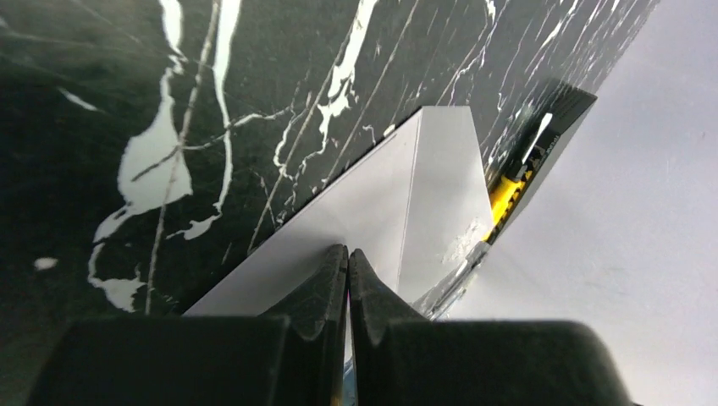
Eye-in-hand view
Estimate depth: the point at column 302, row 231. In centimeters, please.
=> 11.9 centimeters
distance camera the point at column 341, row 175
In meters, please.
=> 0.119 meters
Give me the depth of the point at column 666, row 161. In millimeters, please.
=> 570 millimeters
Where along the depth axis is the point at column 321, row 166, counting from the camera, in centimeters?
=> 10.7 centimeters
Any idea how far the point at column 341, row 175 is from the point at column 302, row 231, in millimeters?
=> 22 millimeters
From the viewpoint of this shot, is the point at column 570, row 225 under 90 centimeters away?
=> Yes
